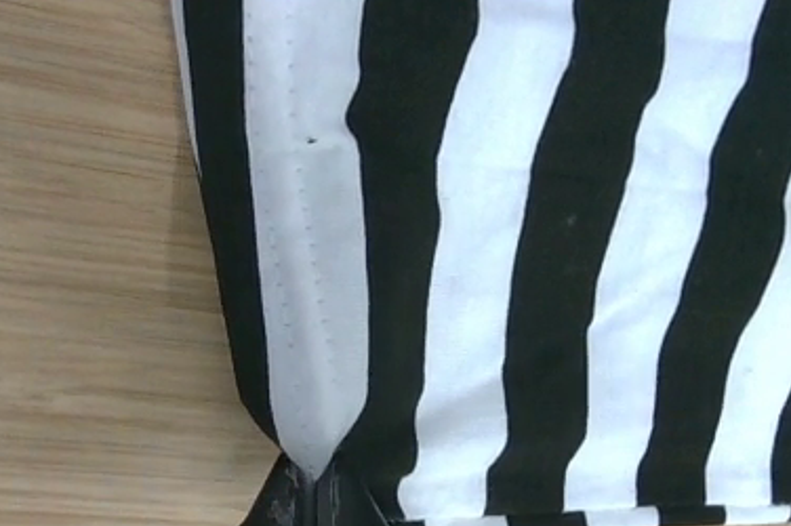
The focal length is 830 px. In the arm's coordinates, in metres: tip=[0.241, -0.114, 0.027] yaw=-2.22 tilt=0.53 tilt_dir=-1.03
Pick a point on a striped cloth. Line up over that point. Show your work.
Striped cloth: at (600, 171)
Going straight down, the gripper lands at: (299, 441)
Error right in the image ≈ 0.056 m
Error up in the image ≈ 0.052 m
Image right, in the arm's axes = (cos(yaw), sin(yaw)) = (cos(-2.22), sin(-2.22)) = (-0.605, -0.797)
Image up, in the arm's axes = (-sin(yaw), cos(yaw)) = (0.797, -0.605)
Move = error right · image right + error up · image up = 0.056 · (-0.605, -0.797) + 0.052 · (0.797, -0.605) = (0.008, -0.076) m
New position = tip + move = (0.241, -0.114) + (0.008, -0.076) = (0.249, -0.190) m
Length of the move = √(0.008² + (-0.076)²) = 0.076 m
Lined up before moving (within 0.02 m)? 0.076 ≥ 0.02, so no
